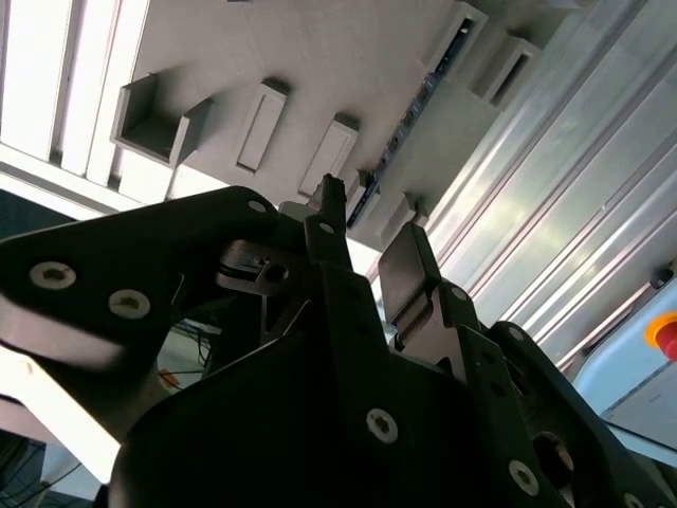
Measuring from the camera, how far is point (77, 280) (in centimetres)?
7.0

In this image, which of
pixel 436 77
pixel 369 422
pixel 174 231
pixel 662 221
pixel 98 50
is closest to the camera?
pixel 369 422

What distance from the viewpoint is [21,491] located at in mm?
1942

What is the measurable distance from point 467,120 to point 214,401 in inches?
9.46

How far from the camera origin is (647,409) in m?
0.355

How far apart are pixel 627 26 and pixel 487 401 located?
25.5cm

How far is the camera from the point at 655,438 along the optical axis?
0.374 meters

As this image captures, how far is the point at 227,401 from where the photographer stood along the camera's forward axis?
0.217ft

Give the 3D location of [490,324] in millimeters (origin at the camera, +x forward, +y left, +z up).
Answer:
(350, -128, -62)

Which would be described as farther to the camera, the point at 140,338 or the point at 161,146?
the point at 161,146

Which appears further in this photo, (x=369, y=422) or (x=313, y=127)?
(x=313, y=127)

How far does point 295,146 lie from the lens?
269 millimetres

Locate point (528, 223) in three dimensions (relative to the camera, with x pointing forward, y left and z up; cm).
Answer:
(30.1, -13.8, 1.9)

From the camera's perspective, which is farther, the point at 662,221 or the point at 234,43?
the point at 662,221

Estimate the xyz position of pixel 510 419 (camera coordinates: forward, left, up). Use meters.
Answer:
(0.081, -0.034, -0.033)

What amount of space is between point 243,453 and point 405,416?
2.7 centimetres

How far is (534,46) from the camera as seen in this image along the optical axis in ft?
0.702

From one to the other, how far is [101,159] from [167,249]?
0.808 ft

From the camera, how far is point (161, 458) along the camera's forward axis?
0.055 meters

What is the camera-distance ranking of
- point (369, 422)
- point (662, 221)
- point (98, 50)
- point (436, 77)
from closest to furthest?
point (369, 422)
point (436, 77)
point (98, 50)
point (662, 221)

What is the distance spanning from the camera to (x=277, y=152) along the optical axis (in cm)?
27.1

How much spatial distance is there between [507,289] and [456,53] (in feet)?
0.623

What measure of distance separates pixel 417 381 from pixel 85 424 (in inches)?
2.38
